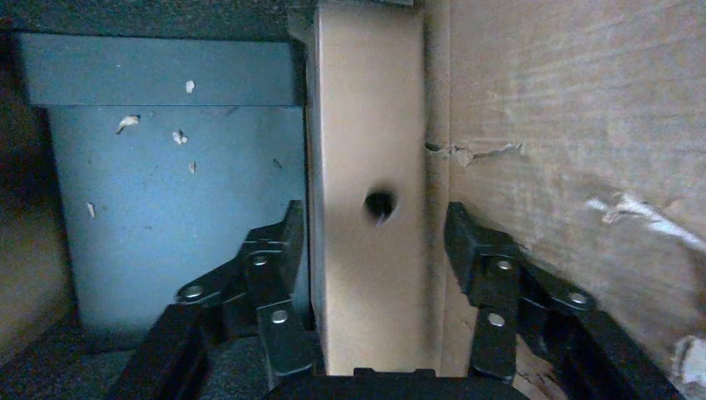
[request] The spot at pixel column 68, row 42 — depth? Round it. Don't use digits.
[reply] Twenty-one centimetres.
[request] the camera and the spot at pixel column 288, row 125 more than 10 centimetres apart?
[reply] Yes.
[request] Is the spot at pixel column 186, row 42 located more distant from the camera compared to the spot at pixel column 243, row 229?
[reply] No.
[request] Find the distance between the spot at pixel column 138, row 79 and the camera. Round it. Don't use digits.
[reply] Twenty-two centimetres.
[request] Length of the straight line joining the spot at pixel column 68, row 42 and the spot at pixel column 62, row 57? Round it. Don't use digits.
[reply] One centimetre.
[request] Can you tell how far the spot at pixel column 97, row 195 is from the camera? Round it. Don't use digits.
[reply] Twenty-four centimetres.
